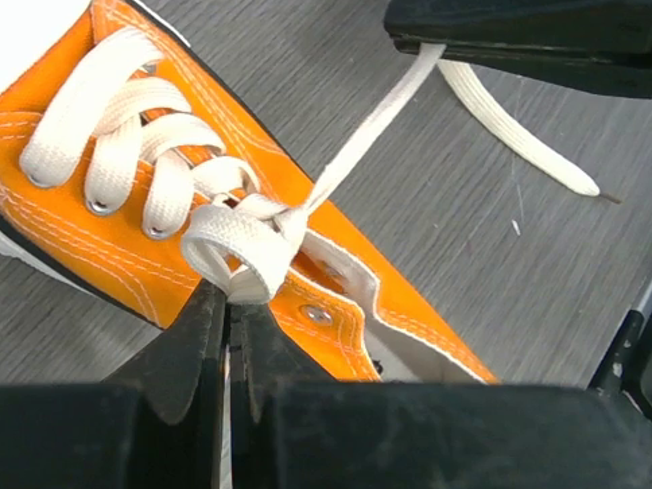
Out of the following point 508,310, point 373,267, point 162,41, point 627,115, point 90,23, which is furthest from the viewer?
point 627,115

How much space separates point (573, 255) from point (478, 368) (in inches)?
5.75

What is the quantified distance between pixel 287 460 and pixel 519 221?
0.29 meters

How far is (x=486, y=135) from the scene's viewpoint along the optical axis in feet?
0.99

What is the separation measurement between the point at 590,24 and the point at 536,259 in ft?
0.56

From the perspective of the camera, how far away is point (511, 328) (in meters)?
0.31

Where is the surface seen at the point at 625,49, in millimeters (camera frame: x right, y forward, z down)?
(79, 167, -52)

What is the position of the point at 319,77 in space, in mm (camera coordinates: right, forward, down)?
(-3, 245, -70)

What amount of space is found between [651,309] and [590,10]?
266 mm

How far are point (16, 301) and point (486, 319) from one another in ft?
0.70

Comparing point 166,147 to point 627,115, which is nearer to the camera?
point 166,147

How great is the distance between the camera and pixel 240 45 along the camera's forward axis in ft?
0.73

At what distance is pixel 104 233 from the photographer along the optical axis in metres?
0.15

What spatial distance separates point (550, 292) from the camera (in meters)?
0.33

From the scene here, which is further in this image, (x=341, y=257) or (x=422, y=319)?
(x=422, y=319)

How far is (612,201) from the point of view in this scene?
1.177 ft

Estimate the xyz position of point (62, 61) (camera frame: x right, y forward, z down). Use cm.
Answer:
(-6.9, 14.3, -4.8)

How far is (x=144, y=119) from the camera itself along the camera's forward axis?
0.15 metres

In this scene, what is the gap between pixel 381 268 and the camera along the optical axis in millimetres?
210

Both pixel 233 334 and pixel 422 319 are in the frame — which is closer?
pixel 233 334

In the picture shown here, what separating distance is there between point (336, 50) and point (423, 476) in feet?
0.78

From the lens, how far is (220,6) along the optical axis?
219mm

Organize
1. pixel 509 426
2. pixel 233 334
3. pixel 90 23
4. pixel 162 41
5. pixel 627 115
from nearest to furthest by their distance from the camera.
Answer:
pixel 509 426, pixel 233 334, pixel 90 23, pixel 162 41, pixel 627 115
